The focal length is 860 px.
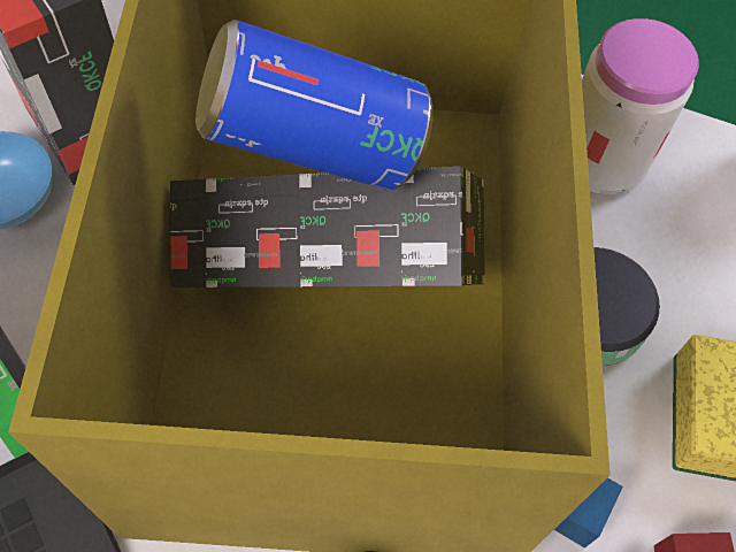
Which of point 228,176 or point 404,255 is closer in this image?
point 404,255

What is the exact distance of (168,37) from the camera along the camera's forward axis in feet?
1.867

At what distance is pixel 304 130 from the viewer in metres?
0.463

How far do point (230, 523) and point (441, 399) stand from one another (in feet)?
0.595

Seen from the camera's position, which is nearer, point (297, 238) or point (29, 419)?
point (29, 419)

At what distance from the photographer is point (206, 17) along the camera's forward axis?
26.07 inches

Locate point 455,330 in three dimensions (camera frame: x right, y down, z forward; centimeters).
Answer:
(6.5, 4.1, 64.2)

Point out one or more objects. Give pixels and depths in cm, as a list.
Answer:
- jar (634, 99): 60.6 cm
- box (328, 231): 55.0 cm
- can (313, 107): 45.9 cm

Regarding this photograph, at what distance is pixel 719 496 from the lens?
59.3cm

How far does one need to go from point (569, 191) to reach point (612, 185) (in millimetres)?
254

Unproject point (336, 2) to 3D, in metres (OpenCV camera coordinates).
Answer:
(-0.023, -0.202, 0.640)

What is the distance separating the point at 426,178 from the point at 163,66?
188 mm

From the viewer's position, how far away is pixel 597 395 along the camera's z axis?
390 millimetres

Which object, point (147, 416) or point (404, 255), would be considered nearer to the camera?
point (404, 255)

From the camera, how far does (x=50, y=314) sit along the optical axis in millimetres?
400

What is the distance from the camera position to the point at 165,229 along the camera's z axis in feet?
1.960

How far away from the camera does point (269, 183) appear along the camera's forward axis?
0.562 meters

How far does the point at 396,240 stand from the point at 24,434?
0.249 metres
